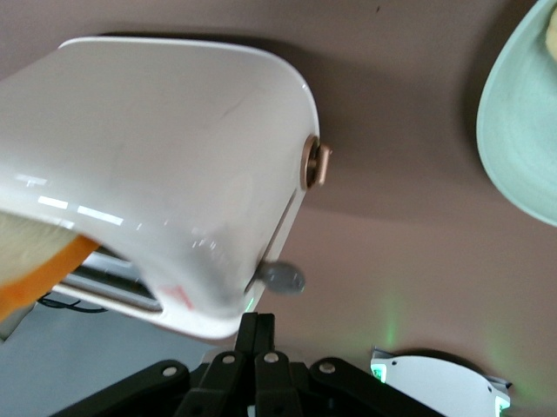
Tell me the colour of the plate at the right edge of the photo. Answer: The plate is a pale mint green.
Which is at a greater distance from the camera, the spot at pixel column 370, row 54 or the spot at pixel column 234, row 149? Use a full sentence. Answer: Between the spot at pixel column 234, row 149 and the spot at pixel column 370, row 54, the one that lies farther from the camera is the spot at pixel column 370, row 54.
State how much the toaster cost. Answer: I can't tell what the toaster cost from a photo.
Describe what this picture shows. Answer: A glossy white toaster with a knob and a grey lever sits on a brownish surface, with a slice of bread at the left, part of a pale green plate at the right, and a black and white gripper at the bottom.
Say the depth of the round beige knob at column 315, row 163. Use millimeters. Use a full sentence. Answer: Measured from the camera, the round beige knob at column 315, row 163 is 233 millimetres away.
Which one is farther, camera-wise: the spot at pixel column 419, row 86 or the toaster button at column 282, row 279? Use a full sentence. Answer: Between the toaster button at column 282, row 279 and the spot at pixel column 419, row 86, the one that lies farther from the camera is the spot at pixel column 419, row 86.
